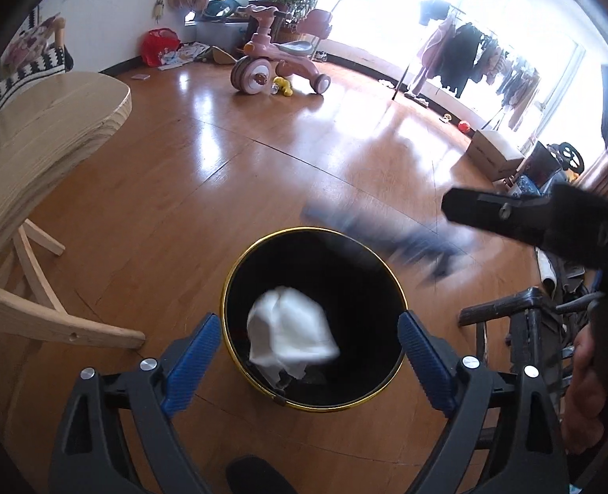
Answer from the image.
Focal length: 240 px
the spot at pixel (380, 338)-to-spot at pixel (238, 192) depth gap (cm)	36.1
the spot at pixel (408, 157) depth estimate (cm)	118.9
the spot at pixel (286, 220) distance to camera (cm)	69.2
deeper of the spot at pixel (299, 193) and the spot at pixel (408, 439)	spot at pixel (299, 193)
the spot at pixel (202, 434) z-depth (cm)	33.8
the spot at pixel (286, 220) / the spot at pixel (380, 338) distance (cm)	44.4
